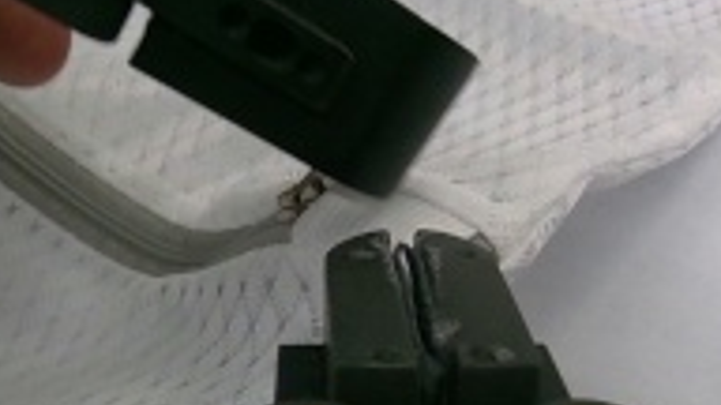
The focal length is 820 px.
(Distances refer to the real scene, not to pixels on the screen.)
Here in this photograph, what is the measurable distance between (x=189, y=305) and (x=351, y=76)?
70 millimetres

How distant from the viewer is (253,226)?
6.19 inches

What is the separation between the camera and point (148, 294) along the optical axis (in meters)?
0.159

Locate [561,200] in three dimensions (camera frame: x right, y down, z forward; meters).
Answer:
(0.039, 0.000, 0.161)

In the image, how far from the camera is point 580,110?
19.1 cm

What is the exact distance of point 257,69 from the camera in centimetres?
10.1

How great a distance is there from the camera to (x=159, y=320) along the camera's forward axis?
15.4 centimetres

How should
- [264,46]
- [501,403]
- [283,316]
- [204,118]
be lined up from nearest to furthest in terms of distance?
1. [501,403]
2. [264,46]
3. [283,316]
4. [204,118]

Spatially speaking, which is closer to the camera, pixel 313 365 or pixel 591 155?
pixel 313 365

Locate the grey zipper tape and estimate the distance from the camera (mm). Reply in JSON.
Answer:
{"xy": [69, 196], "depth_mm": 168}

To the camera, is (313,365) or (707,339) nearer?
(313,365)

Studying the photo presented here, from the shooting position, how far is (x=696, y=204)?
17.3cm

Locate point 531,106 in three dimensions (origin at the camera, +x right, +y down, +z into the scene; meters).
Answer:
(0.040, -0.022, 0.194)

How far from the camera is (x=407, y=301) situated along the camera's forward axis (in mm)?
92

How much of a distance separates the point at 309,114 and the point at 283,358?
1.24 inches

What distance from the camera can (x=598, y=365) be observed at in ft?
0.488

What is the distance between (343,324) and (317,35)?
0.036 meters

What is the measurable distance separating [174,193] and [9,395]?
0.052 metres
